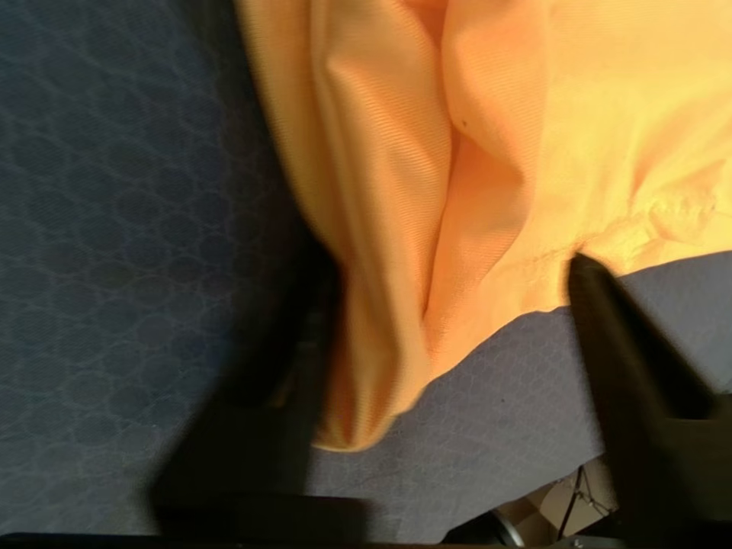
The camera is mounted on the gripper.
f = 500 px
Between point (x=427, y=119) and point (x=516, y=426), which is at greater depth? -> Of point (x=427, y=119) and point (x=516, y=426), the one sitting further away is point (x=516, y=426).
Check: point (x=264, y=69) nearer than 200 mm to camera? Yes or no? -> yes
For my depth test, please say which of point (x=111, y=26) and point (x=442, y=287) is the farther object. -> Of point (x=111, y=26) and point (x=442, y=287), the camera is farther from point (x=442, y=287).
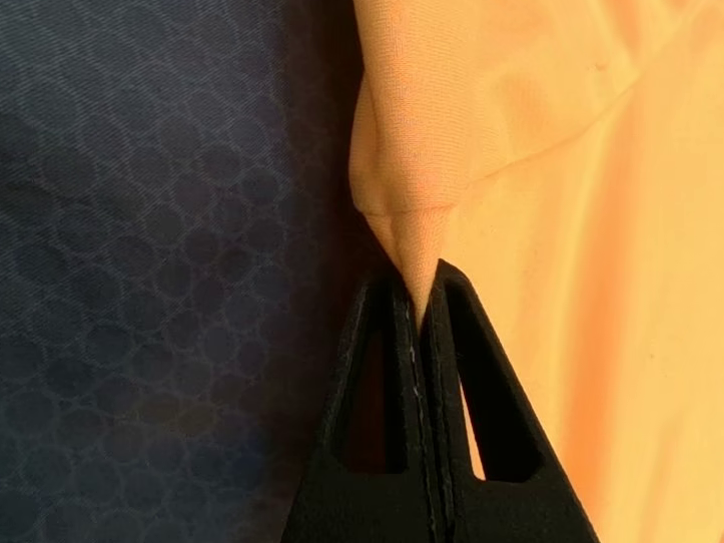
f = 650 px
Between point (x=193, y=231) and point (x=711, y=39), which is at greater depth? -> Of point (x=193, y=231) and point (x=711, y=39), the one sitting further away is point (x=711, y=39).
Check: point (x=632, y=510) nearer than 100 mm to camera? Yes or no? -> no
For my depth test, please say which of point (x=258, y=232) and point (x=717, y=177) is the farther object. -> Of point (x=258, y=232) and point (x=717, y=177), the camera is farther from point (x=717, y=177).
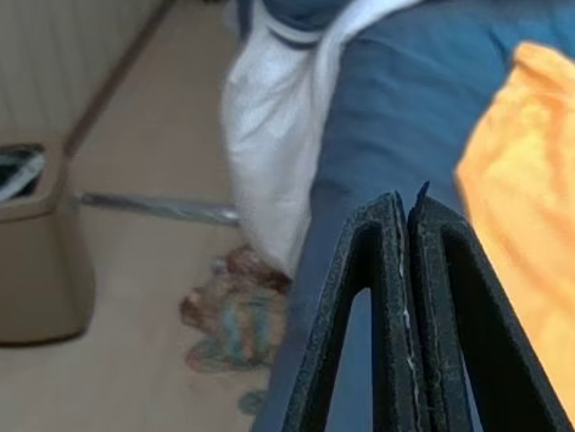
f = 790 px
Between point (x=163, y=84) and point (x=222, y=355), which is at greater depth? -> Of point (x=163, y=84) and point (x=222, y=355), the one sitting further away is point (x=163, y=84).
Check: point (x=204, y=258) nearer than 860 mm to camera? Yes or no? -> no
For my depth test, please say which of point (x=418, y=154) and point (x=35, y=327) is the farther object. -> Of point (x=418, y=154) and point (x=35, y=327), the camera is farther from point (x=35, y=327).
